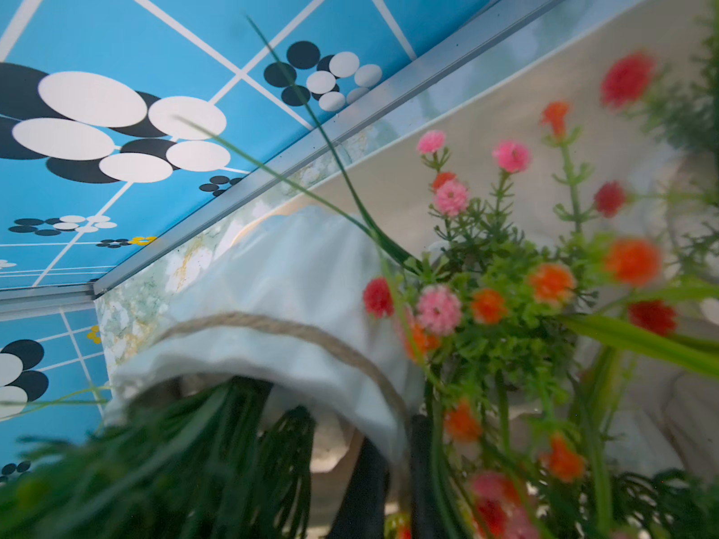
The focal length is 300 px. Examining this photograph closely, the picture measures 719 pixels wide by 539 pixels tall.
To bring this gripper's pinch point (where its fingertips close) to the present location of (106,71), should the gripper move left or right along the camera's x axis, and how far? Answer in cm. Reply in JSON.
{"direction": "left", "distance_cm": 17.0}

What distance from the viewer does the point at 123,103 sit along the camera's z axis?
0.761ft

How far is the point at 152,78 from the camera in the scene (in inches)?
8.55

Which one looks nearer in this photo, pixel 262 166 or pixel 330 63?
pixel 330 63

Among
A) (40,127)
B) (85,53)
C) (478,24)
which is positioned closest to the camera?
(85,53)

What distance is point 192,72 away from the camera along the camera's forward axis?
0.720ft

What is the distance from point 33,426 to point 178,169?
52.5cm

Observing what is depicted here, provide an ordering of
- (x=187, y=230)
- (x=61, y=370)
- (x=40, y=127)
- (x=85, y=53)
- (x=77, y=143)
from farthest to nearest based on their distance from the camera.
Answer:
(x=61, y=370) → (x=187, y=230) → (x=77, y=143) → (x=40, y=127) → (x=85, y=53)

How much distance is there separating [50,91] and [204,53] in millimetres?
102

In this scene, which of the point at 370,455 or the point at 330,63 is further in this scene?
the point at 330,63

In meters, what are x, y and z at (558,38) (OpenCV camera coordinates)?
(0.131, -0.142, 0.187)

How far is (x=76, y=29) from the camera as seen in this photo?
0.585 ft

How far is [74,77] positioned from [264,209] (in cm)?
15.0

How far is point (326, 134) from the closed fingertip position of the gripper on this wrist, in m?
0.258

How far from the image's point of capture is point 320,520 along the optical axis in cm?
6.6

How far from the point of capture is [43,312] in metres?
0.576

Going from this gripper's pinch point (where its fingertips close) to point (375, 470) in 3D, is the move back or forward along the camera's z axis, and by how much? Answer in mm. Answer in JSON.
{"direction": "back", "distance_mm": 25}

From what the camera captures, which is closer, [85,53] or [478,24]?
[85,53]

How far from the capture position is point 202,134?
0.278 metres

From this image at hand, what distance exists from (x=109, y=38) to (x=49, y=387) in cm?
61.3

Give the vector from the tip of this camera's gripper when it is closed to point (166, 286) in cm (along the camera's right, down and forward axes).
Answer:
(-25.7, -2.9, 31.6)

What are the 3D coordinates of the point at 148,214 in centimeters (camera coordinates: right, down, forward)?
(-25.9, -6.4, 39.3)

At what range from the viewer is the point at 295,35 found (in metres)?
0.207

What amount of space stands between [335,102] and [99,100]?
17.2 centimetres

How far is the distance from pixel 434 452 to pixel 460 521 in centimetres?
1.4

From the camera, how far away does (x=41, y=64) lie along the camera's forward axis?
0.194 m

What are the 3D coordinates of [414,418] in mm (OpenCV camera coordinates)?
(16, 39, 85)
